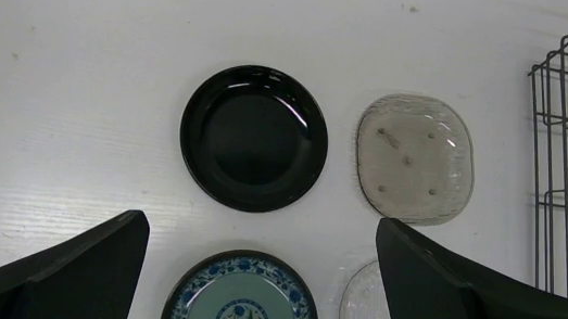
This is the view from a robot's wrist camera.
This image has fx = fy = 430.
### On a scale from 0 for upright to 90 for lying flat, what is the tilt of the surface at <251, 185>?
70°

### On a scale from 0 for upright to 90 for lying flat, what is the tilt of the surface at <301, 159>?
68°

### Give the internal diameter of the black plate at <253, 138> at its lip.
5 inches

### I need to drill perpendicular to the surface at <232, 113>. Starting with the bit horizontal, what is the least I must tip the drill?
87°

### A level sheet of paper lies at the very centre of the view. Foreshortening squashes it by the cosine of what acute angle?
18°

